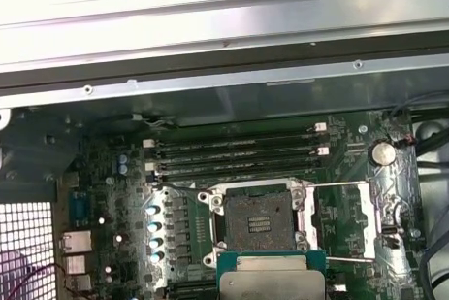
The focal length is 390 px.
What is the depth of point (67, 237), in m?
0.309
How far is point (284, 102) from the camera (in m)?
0.290
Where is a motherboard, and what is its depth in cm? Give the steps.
Pixel: (166, 198)
Opposite edges: (68, 231), (420, 226)
Span in pixels = √((420 − 68)² + (231 − 226)²) = 352 px
True span ≈ 29.8 cm
Depth = focal length × true span / span in pixels = 390 × 29.8 / 352 = 33.0 cm
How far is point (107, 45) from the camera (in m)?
0.374
